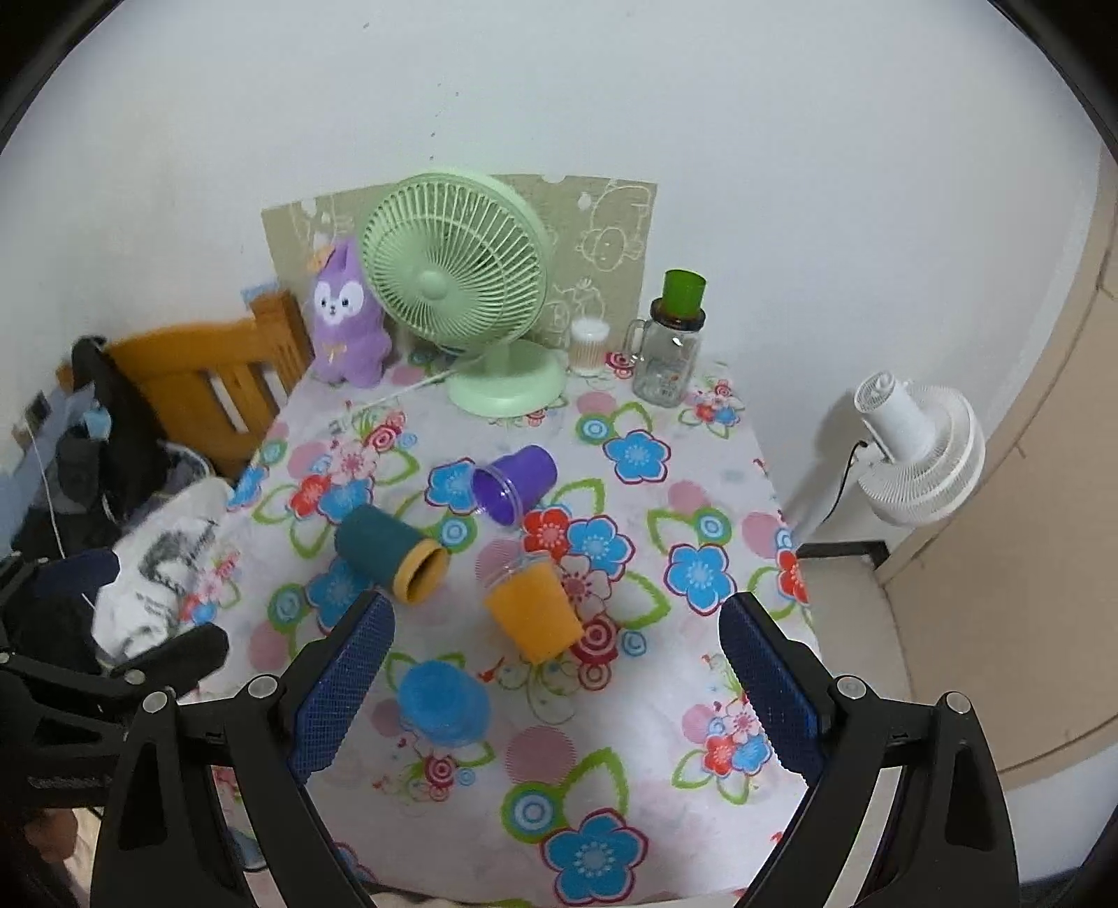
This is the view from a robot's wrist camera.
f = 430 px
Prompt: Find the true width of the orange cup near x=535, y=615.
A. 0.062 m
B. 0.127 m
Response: A.

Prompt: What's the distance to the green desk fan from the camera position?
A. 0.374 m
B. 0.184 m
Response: A.

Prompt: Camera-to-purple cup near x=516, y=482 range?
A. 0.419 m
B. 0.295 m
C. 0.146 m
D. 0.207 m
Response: A.

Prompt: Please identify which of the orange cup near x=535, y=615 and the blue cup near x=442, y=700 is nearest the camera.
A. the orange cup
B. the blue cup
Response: B.

